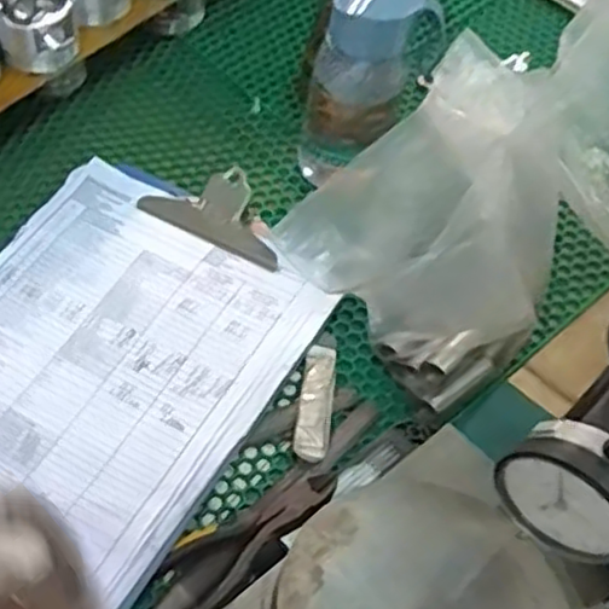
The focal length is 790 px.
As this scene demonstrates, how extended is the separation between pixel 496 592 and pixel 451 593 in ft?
0.076

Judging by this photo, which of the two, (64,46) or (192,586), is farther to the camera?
(64,46)

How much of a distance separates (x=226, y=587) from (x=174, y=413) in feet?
0.394

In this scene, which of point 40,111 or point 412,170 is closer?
point 412,170

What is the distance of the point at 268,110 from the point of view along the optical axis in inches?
27.74

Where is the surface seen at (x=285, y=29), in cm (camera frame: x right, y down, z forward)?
(-2.1, -25.0, 76.5)

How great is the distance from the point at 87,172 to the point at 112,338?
0.164 metres

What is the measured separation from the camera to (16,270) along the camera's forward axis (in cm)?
55.8

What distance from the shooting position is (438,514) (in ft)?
1.394

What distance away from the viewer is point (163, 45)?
28.78 inches

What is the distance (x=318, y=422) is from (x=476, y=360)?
0.115 m

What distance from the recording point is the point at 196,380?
51.8 cm

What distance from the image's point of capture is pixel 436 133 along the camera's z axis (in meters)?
0.444

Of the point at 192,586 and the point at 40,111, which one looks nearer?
the point at 192,586

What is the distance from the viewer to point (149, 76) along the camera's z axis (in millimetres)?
717

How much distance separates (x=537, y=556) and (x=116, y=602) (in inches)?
9.00

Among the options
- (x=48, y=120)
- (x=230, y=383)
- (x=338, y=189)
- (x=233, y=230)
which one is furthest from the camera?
(x=48, y=120)

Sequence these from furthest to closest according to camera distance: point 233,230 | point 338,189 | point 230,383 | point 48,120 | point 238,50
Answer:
point 238,50
point 48,120
point 233,230
point 230,383
point 338,189

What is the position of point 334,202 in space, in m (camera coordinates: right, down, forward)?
(0.014, -0.053, 0.434)

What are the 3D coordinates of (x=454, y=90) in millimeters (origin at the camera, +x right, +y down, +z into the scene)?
(77, -112, 453)

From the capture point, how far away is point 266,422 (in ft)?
1.716

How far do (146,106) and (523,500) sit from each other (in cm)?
50.9

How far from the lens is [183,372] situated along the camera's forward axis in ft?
1.708
